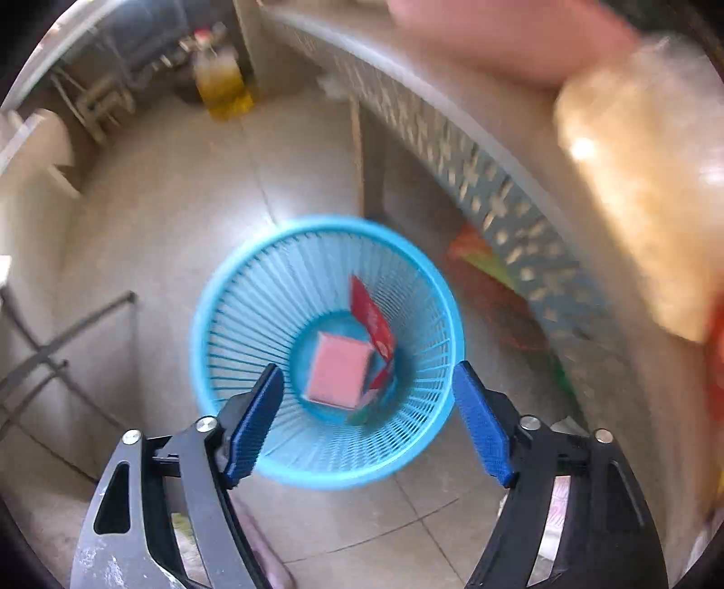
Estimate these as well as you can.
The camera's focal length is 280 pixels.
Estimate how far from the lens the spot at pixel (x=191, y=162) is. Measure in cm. 63.4 cm
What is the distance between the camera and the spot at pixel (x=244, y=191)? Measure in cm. 58.0 cm
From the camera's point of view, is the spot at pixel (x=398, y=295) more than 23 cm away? yes
